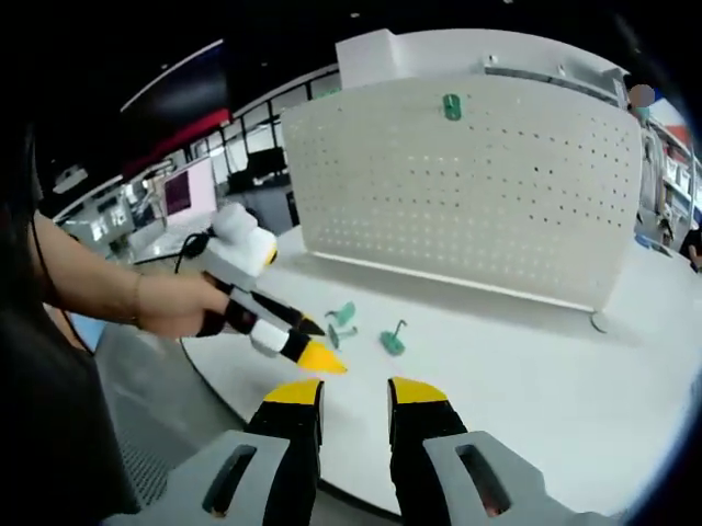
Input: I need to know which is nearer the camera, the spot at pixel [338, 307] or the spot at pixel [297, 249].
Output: The spot at pixel [338, 307]
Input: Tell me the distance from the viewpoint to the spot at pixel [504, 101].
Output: About 0.213 m
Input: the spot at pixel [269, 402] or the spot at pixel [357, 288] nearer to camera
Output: The spot at pixel [269, 402]
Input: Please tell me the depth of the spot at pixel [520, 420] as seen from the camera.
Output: About 0.172 m
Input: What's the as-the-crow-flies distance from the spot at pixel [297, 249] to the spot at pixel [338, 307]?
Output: About 0.302 m
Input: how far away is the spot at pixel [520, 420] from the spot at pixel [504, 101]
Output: About 0.416 m
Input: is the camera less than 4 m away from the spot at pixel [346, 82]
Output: Yes
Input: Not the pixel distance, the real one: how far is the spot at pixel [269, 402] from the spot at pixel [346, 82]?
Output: About 3.143 m
